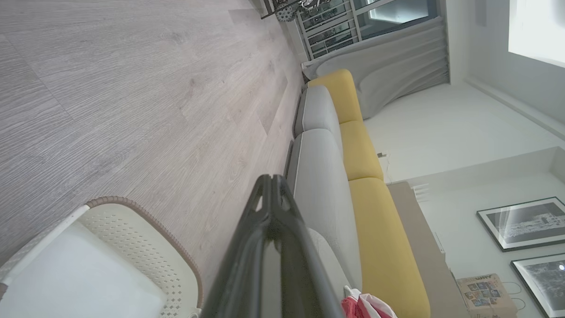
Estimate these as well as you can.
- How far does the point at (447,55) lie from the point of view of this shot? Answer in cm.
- approximately 337.9 centimeters
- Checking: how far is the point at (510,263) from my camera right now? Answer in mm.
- approximately 1683 millimeters
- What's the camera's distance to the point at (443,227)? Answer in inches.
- approximately 82.4 inches
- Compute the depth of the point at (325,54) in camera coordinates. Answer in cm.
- approximately 356.8 centimeters
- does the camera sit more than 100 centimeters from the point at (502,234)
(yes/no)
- yes
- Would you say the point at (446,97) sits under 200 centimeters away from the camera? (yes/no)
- no
